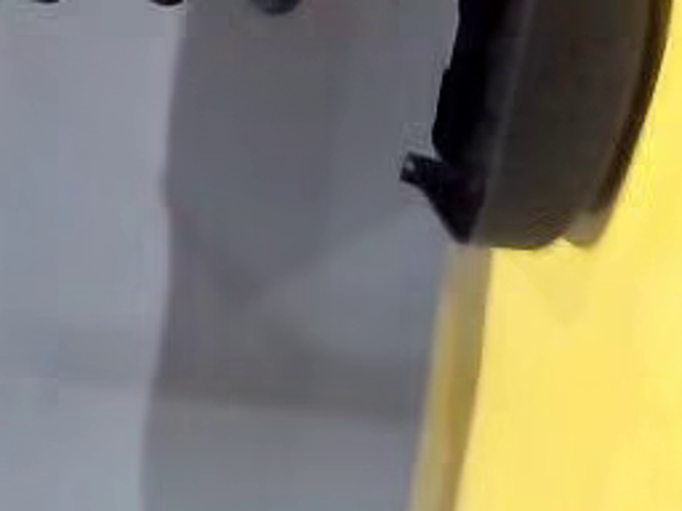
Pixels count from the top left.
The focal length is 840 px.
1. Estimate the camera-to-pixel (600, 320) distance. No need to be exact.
Roughly 359 millimeters from the viewpoint.
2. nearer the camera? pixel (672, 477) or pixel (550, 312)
Pixel (672, 477) is in front.
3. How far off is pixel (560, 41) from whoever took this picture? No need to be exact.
309 millimeters or so.
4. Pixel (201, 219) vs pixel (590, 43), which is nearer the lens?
I'd say pixel (590, 43).
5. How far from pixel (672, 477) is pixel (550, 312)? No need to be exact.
My estimate is 149 millimeters.
